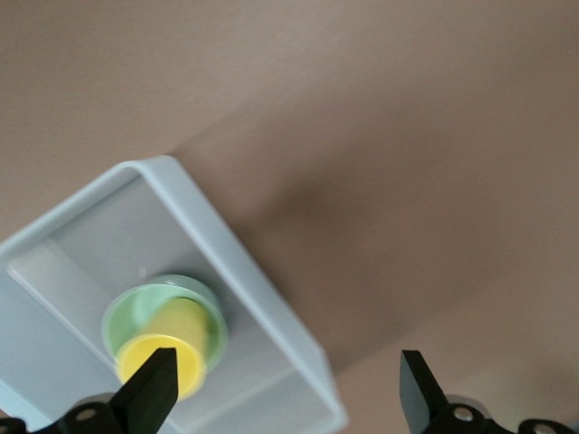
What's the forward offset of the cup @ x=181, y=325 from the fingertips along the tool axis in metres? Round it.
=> roughly 0.19 m
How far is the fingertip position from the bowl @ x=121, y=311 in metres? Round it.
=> roughly 0.32 m
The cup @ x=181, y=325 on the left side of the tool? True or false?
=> true
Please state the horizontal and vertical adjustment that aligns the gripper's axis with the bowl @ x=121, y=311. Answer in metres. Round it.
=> left by 0.20 m / down by 0.07 m
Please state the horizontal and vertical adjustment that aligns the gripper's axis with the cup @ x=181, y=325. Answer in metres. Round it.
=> left by 0.12 m / down by 0.06 m
